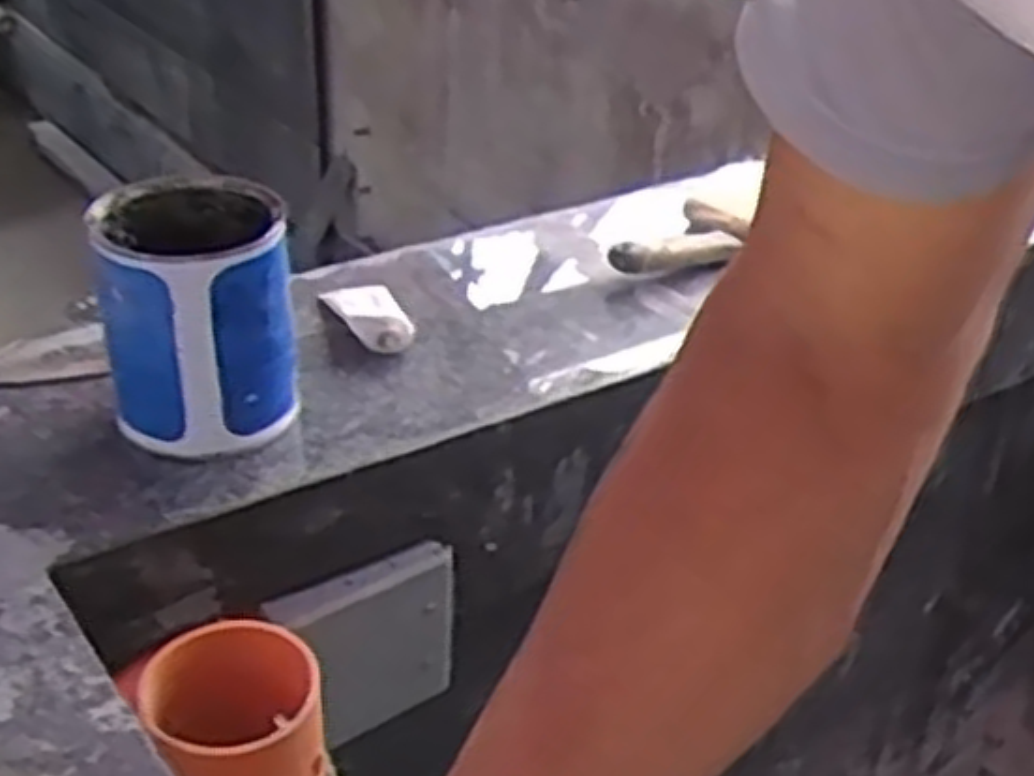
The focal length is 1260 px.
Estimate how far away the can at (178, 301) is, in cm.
69.2
